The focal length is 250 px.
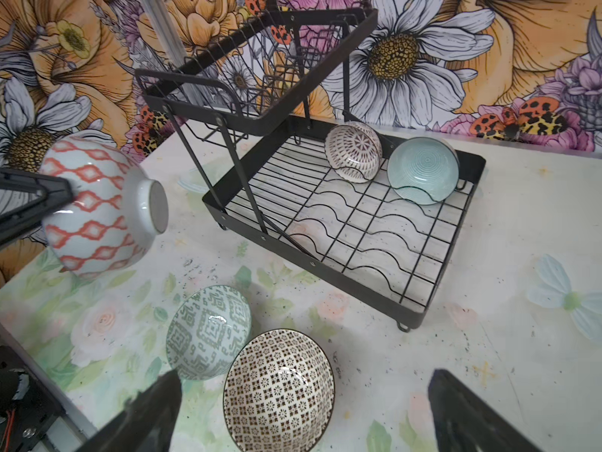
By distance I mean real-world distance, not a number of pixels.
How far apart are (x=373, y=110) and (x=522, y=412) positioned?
1.938ft

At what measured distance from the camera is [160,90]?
0.316 metres

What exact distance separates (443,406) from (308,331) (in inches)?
11.63

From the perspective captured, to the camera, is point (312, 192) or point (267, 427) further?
point (312, 192)

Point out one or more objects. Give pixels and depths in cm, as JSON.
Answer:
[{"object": "dotted bowl", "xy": [278, 388], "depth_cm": 30.1}]

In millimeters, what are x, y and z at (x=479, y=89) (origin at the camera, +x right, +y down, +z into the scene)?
(346, -246, 497)

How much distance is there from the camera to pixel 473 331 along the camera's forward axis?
0.321m

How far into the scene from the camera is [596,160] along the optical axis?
44.2cm

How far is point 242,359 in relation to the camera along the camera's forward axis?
28.3 centimetres

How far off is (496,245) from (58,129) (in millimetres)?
925

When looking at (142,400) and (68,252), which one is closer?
(142,400)

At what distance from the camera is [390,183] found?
0.456 meters

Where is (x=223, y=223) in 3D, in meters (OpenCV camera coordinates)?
(-0.150, -0.002, 0.493)

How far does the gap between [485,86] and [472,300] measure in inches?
15.43

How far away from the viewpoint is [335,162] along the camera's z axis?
51.7cm

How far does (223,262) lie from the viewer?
0.464 m

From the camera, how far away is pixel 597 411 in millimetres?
254

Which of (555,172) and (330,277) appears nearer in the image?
(330,277)
